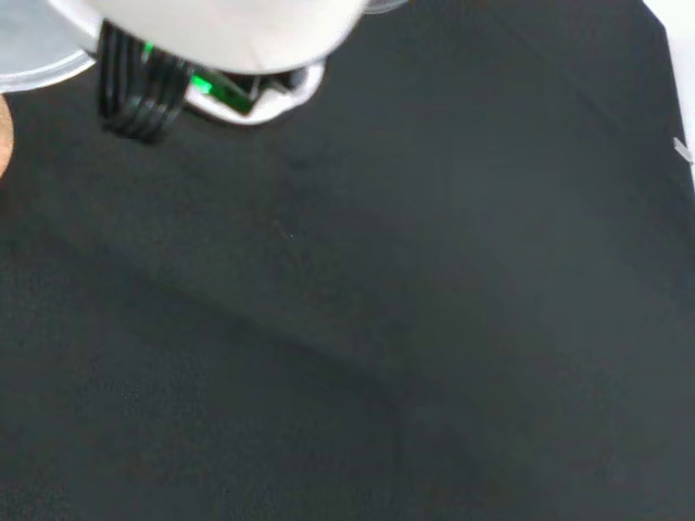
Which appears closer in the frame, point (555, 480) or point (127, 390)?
point (127, 390)

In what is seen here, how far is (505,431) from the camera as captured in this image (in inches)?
18.40

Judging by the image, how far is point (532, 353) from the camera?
1.706 feet

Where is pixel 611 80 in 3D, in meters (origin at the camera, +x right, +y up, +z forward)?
(0.318, 0.221, 0.815)

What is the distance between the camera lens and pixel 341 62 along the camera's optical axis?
1.568 ft

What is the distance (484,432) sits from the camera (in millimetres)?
452

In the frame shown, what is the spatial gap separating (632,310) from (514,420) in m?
0.246

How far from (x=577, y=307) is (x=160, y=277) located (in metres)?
0.393

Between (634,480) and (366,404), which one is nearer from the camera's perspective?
(366,404)

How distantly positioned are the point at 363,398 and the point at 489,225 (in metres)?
0.212

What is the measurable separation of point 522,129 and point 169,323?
1.384 ft

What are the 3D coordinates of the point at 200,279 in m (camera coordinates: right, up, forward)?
(-0.078, -0.009, 0.343)

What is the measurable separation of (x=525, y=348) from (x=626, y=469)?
0.146m

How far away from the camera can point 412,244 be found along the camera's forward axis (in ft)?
1.526

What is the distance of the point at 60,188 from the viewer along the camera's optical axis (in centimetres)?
31.0

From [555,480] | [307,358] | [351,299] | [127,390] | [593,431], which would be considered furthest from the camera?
[593,431]

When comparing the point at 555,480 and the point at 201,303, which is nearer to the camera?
the point at 201,303

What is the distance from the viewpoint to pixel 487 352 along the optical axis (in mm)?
483

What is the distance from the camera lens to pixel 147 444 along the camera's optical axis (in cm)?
29.8

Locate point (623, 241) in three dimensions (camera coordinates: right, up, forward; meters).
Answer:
(0.283, 0.021, 0.694)

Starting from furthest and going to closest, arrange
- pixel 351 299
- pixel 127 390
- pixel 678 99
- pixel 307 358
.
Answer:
pixel 678 99, pixel 351 299, pixel 307 358, pixel 127 390

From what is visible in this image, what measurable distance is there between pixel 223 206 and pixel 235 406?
110 mm

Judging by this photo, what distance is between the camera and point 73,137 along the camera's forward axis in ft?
1.059
